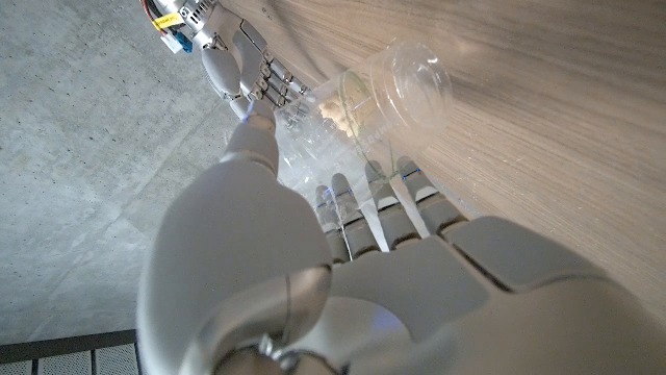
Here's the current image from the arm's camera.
> How far is point column 500, row 169 to point column 61, row 303, in mm? Answer in JSON.
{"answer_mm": 1664}
> Point column 73, row 79 or point column 513, row 33, which one's closer? Answer in JSON.
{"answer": "point column 513, row 33"}
> between point column 297, row 24 and point column 61, row 303 which is further from camera
Answer in JSON.
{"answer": "point column 61, row 303"}
> Distance of point column 513, row 33 relative to point column 211, row 129, in mm? Answer in JSON.
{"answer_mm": 1077}
> How far off is point column 297, row 24 from point column 472, row 115, in mm? Answer in JSON.
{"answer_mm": 305}
